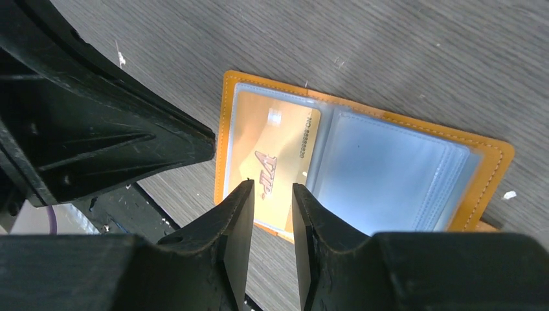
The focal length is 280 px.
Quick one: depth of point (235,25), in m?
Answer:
0.173 metres
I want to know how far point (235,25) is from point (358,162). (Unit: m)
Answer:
0.112 metres
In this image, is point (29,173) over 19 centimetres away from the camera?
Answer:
no
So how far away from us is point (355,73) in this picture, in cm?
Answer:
14.8 centimetres
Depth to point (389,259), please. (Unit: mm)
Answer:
33 millimetres
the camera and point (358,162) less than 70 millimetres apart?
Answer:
no
